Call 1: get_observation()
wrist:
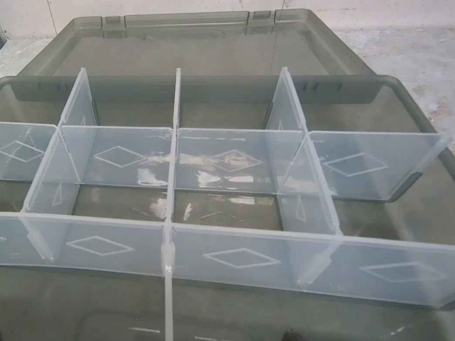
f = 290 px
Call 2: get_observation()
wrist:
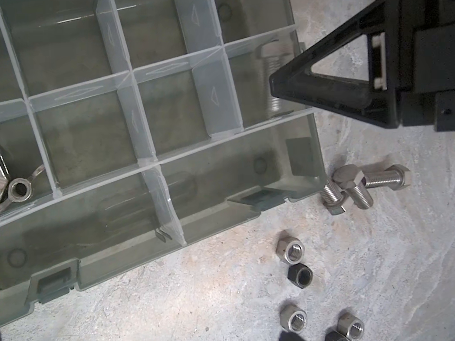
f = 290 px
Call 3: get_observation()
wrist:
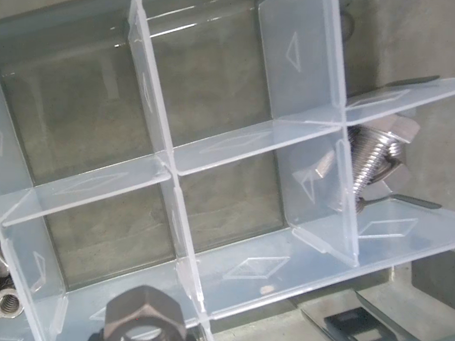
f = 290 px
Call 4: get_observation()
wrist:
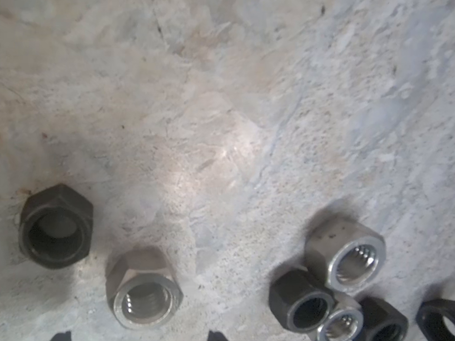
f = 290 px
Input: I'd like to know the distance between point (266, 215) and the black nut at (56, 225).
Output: 3.0 inches.
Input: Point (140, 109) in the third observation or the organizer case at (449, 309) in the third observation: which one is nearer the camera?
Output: Point (140, 109) in the third observation.
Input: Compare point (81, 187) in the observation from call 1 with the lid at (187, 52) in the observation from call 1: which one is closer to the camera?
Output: Point (81, 187) in the observation from call 1.
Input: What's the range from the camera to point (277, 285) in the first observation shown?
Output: 6.9 inches.
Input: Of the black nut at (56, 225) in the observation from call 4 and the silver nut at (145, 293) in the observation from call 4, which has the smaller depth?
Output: The black nut.
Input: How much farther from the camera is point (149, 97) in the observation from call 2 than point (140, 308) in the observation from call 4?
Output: 6.1 inches.
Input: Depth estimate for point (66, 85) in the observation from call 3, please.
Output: 5.6 inches.
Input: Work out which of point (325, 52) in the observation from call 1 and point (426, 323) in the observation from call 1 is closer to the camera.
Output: Point (426, 323) in the observation from call 1.
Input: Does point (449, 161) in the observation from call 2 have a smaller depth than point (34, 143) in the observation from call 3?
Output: No.
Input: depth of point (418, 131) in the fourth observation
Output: 5.4 inches.
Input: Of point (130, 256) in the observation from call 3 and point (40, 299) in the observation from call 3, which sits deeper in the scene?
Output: Point (130, 256) in the observation from call 3.
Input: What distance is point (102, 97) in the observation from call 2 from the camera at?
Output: 9.2 inches.
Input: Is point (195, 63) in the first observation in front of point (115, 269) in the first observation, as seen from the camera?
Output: No.
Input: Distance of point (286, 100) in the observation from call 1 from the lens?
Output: 8.4 inches.
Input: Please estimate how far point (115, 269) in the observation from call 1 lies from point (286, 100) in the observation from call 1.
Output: 5.9 inches.
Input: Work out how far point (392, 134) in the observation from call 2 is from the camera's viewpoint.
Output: 16.3 inches.
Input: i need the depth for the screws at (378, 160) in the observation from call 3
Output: 6.9 inches.
